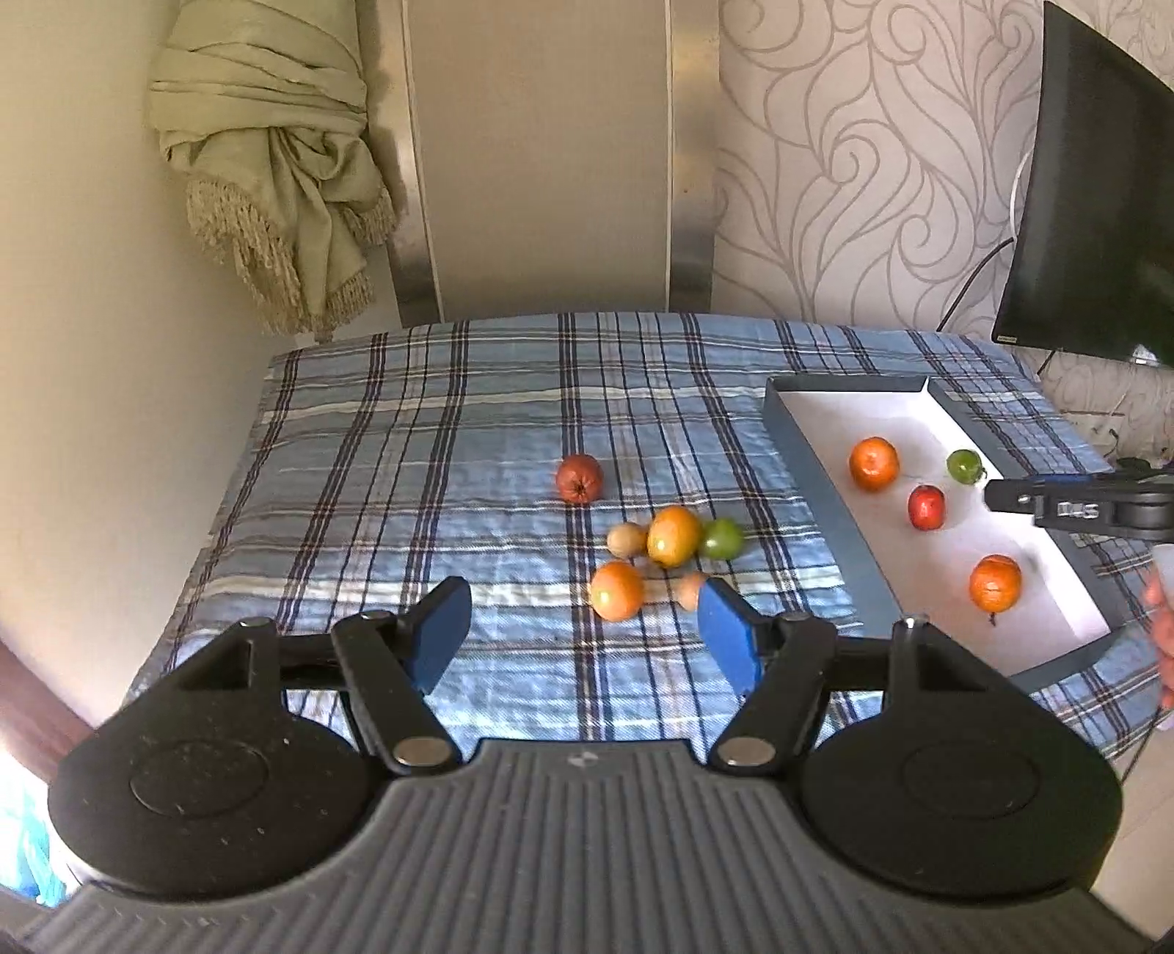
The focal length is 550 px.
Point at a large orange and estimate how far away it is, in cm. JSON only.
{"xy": [674, 531], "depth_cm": 32.4}
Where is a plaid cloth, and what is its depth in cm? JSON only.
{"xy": [401, 461], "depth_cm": 42.4}
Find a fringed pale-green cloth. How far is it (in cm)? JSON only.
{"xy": [258, 91], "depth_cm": 34.8}
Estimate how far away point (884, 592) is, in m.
0.257
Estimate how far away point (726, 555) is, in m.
0.330
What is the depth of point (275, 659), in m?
0.077
